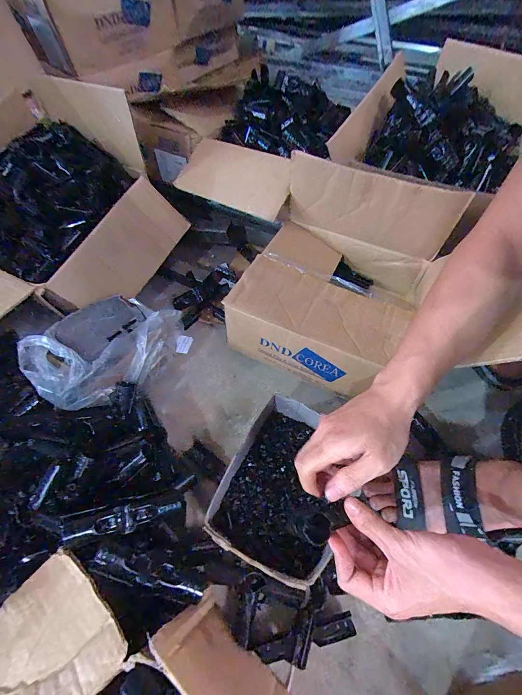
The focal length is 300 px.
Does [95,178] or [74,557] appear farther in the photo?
[95,178]

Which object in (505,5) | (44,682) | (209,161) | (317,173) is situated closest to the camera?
(44,682)

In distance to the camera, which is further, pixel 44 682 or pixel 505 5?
pixel 505 5

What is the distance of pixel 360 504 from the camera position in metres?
0.300

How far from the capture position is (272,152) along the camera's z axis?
62.0 centimetres

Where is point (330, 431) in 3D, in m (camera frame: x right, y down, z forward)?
(0.073, 0.088, 0.315)

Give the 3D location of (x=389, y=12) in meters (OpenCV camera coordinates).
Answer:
(0.548, -1.433, 1.282)

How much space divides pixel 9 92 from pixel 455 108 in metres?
0.914

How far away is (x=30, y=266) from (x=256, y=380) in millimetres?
509

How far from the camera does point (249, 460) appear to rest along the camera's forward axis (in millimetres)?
459

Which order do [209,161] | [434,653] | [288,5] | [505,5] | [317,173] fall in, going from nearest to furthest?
[434,653]
[317,173]
[209,161]
[505,5]
[288,5]

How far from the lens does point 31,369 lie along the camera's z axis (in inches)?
18.39

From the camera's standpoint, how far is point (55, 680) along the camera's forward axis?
27.5 cm

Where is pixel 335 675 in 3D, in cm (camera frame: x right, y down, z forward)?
(9.0, 39.5, 36.1)

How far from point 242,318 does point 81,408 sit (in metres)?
0.290

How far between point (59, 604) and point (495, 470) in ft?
1.724

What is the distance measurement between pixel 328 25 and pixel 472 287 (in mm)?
2211

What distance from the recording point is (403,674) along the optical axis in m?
0.363

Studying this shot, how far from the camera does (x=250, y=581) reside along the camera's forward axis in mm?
376

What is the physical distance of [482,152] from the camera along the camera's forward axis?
1.873 ft

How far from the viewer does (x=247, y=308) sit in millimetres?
491

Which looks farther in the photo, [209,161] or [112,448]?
[209,161]

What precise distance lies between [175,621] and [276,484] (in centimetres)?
19.1
